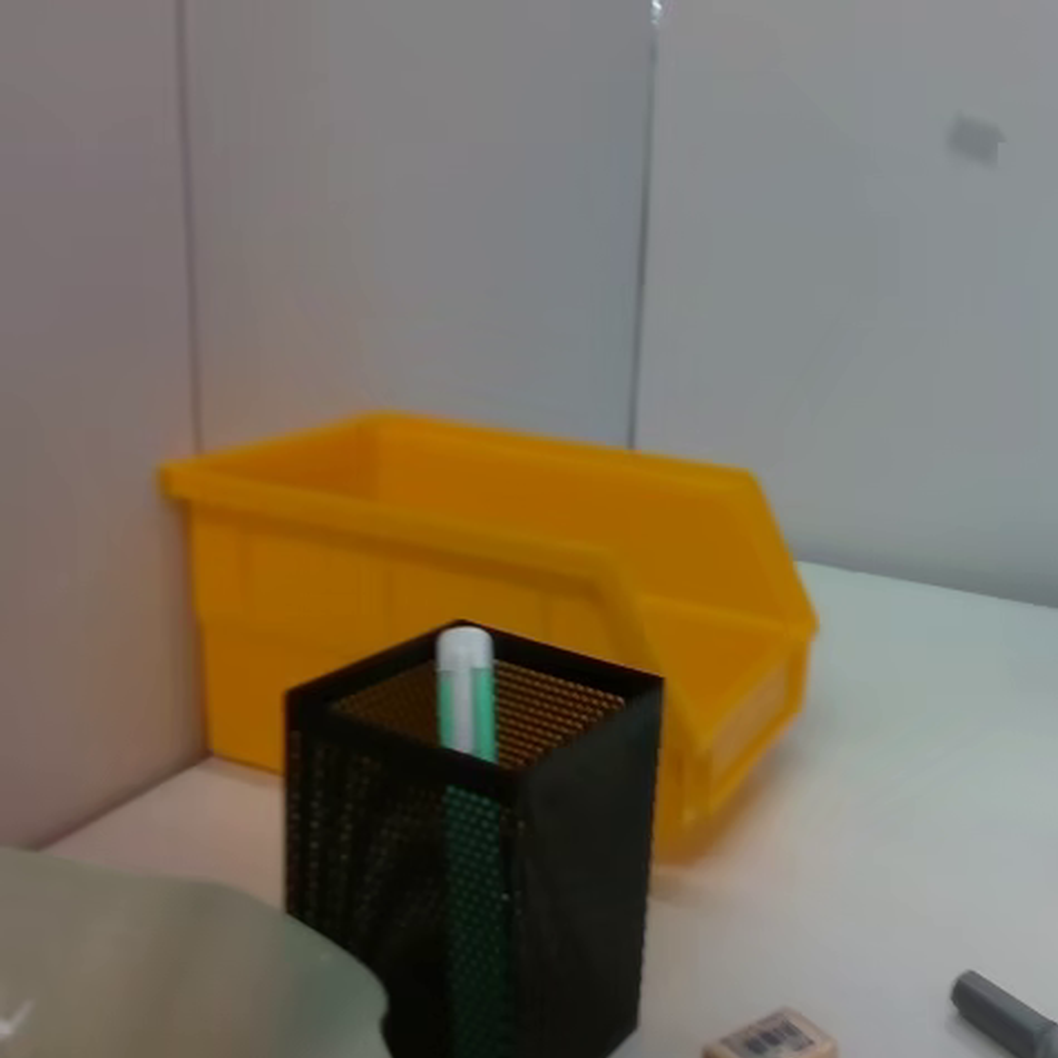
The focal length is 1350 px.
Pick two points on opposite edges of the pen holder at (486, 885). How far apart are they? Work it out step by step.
Physical span ≈ 9.4 cm
Edges: (288, 849), (649, 849)
Span in pixels = 649 - 288 = 361 px
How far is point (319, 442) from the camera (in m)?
0.566
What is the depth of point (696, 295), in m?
0.856
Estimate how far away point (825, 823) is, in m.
0.525
